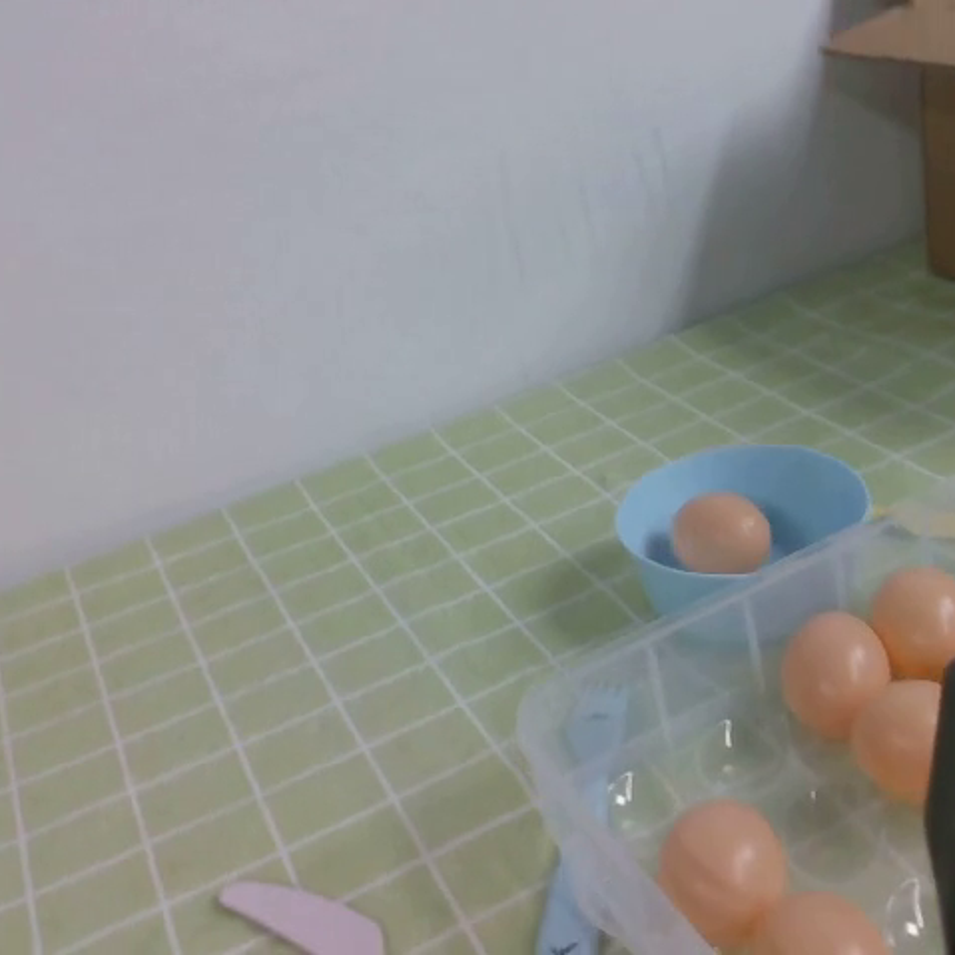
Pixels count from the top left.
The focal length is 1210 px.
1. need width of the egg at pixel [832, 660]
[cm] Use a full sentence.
Edge to edge, the egg at pixel [832, 660] spans 3.9 centimetres.
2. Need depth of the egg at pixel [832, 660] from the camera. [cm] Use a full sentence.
The egg at pixel [832, 660] sits 47.2 centimetres from the camera.
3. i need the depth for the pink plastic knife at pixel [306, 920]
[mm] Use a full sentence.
Seen from the camera, the pink plastic knife at pixel [306, 920] lies at a depth of 447 millimetres.
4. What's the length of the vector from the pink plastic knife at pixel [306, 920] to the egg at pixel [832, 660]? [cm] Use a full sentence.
The direct distance between the pink plastic knife at pixel [306, 920] and the egg at pixel [832, 660] works out to 21.9 centimetres.
